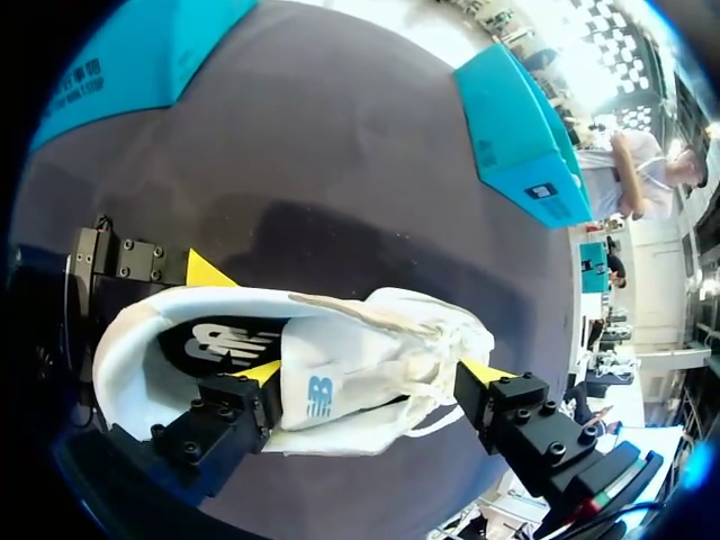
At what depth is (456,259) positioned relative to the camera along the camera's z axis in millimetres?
275

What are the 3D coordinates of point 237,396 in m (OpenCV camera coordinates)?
(-0.046, 0.040, 0.062)

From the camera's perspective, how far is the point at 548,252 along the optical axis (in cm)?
48.2

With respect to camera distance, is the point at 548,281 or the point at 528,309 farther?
the point at 548,281

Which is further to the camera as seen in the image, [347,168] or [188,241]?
[347,168]

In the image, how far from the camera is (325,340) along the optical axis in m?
0.102

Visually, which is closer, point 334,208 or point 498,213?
point 334,208

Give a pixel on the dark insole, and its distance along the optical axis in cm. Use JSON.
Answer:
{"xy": [215, 339], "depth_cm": 11.2}

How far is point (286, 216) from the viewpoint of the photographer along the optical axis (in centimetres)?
17.6

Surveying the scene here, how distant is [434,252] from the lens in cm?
25.6

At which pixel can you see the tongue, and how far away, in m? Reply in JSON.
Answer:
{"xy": [327, 377], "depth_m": 0.099}

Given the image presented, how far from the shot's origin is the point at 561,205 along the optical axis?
355 mm

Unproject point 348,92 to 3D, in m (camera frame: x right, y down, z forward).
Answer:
(-0.032, -0.212, 0.212)

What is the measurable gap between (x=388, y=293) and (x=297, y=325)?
0.122 metres

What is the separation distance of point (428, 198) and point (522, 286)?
26.3cm

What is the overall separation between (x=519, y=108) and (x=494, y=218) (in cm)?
18.9

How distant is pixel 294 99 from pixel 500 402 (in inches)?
10.99

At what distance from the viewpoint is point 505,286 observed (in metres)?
0.338

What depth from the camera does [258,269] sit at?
162 millimetres
